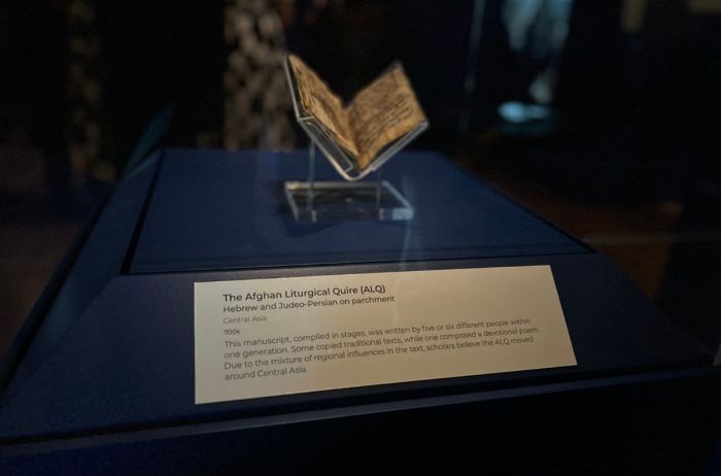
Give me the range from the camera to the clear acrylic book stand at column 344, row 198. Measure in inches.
35.2 in
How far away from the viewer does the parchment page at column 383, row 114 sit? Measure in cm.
86.0 cm
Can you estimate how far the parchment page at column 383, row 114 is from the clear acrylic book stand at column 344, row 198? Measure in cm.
10.6 cm
